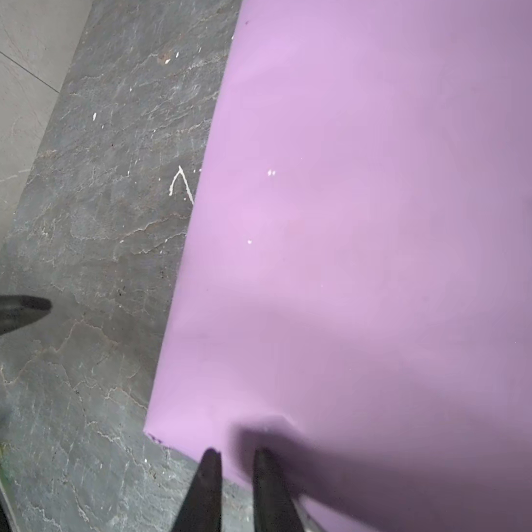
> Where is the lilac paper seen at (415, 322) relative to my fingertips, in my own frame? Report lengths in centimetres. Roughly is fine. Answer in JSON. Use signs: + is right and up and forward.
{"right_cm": 4, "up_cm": 4, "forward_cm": 0}
